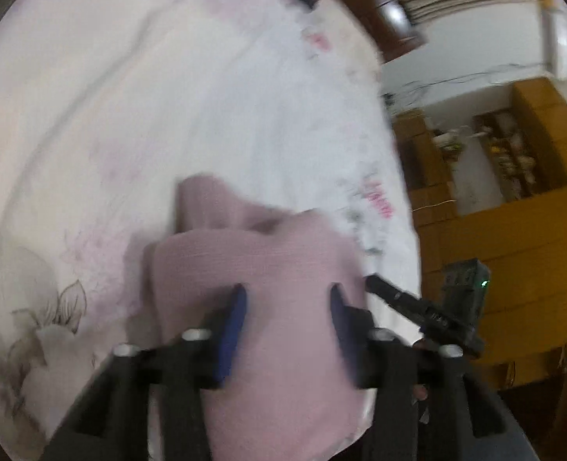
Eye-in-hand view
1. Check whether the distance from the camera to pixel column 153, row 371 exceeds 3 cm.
Yep
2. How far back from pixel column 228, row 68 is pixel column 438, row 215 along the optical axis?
132.6 cm
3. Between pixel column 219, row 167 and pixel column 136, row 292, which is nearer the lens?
Pixel column 136, row 292
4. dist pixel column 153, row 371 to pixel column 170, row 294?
6.3 cm
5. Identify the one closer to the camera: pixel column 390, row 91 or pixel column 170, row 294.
Pixel column 170, row 294
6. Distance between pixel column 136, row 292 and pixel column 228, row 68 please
29.0 cm
